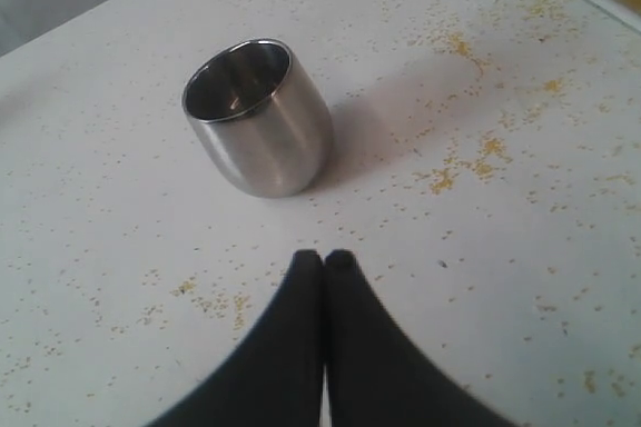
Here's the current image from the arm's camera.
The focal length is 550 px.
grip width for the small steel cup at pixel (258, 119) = 70 mm.
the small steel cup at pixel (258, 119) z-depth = 279 mm.
